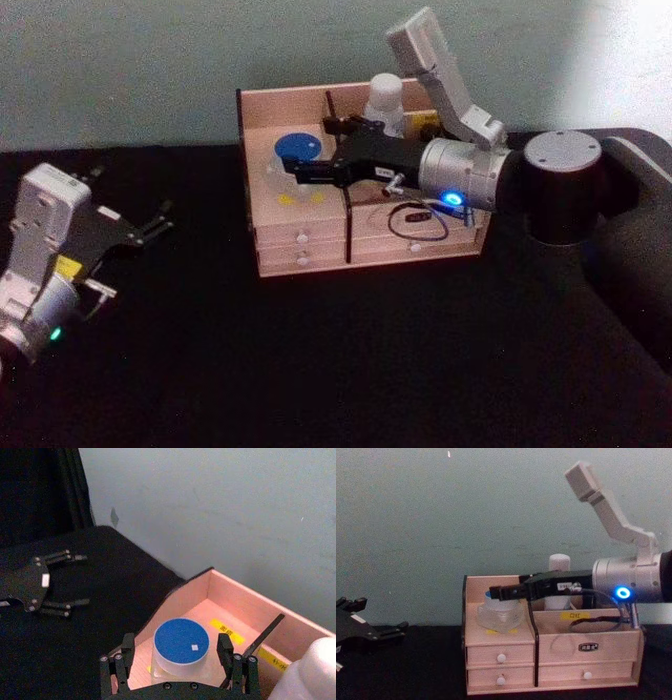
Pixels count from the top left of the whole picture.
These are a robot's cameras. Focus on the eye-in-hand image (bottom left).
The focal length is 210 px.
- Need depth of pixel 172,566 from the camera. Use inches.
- around 21.2 inches
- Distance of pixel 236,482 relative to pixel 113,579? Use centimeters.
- around 34.4 centimeters
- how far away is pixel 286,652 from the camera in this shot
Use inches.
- around 9.8 inches
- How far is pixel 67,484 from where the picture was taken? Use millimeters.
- around 756 millimeters
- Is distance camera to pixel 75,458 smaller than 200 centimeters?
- yep
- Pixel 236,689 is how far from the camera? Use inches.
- around 4.5 inches
